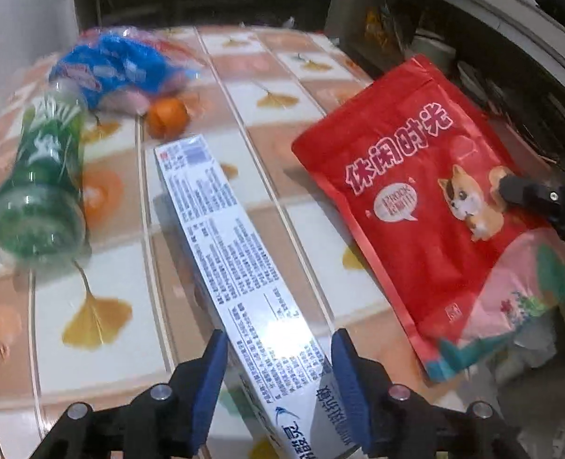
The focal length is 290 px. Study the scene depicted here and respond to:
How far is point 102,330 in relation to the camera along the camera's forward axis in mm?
141

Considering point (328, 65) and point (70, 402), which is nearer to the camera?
point (70, 402)

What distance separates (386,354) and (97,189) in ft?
0.814

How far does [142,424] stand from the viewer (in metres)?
0.055

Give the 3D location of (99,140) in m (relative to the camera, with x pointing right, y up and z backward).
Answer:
(-0.177, 0.094, -0.233)

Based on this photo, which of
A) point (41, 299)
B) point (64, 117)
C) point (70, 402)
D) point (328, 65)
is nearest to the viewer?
point (70, 402)

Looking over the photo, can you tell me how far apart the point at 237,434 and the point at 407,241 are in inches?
6.28

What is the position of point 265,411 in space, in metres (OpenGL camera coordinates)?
(-0.007, -0.071, -0.097)

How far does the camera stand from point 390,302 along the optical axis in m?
0.182

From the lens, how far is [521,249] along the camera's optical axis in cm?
14.3

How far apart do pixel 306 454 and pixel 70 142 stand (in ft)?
0.790

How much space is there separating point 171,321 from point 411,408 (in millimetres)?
137

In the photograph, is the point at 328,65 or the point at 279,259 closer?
the point at 279,259

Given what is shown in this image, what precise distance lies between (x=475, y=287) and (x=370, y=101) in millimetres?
153

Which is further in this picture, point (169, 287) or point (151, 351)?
point (169, 287)

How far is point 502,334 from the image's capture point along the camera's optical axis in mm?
135

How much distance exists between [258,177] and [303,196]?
0.039m

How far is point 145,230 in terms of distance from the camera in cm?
18.5

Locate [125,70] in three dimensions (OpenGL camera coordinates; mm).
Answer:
(-149, 162, -220)

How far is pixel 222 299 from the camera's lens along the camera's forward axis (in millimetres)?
120

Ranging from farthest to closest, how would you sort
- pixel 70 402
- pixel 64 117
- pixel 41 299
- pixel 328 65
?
pixel 328 65 > pixel 64 117 > pixel 41 299 > pixel 70 402

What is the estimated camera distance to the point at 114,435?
5.3cm

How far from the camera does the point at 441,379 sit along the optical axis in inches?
6.02
